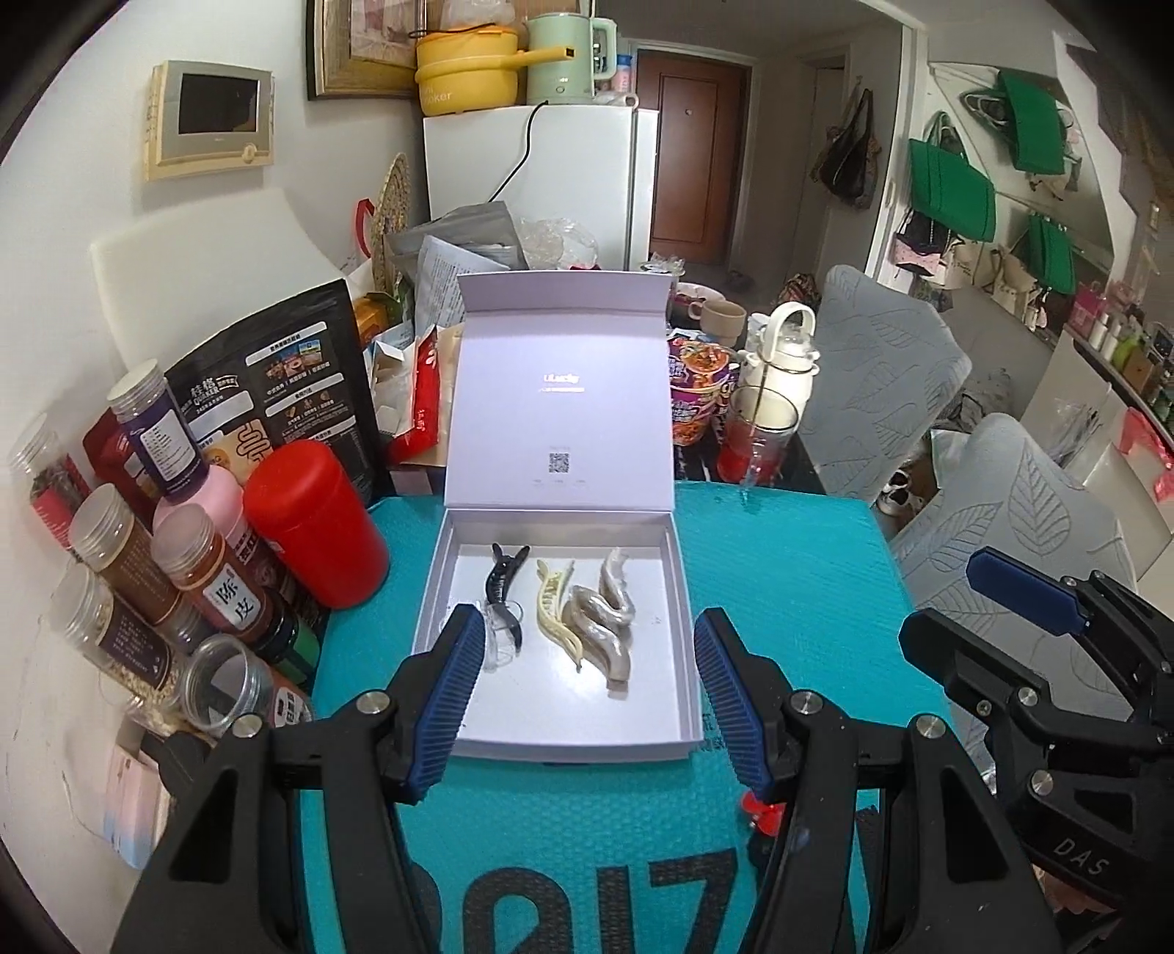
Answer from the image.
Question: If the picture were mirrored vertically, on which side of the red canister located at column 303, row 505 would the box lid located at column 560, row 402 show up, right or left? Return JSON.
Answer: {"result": "right"}

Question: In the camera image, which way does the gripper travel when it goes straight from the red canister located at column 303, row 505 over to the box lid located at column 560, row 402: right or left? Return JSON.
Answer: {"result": "right"}

